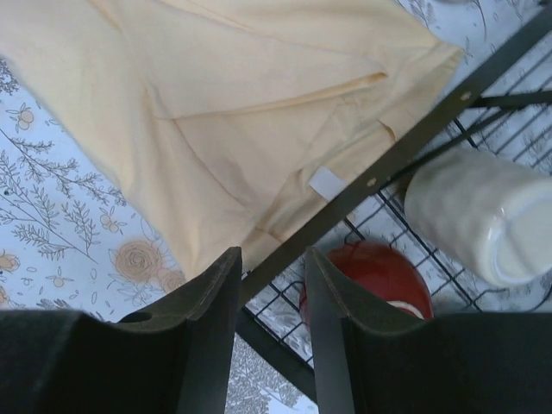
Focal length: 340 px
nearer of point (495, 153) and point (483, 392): Point (483, 392).
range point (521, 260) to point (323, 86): 19.1 cm.
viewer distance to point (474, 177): 23.8 cm.
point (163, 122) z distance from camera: 28.8 cm.
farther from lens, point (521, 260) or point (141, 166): Point (141, 166).
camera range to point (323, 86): 27.2 cm.
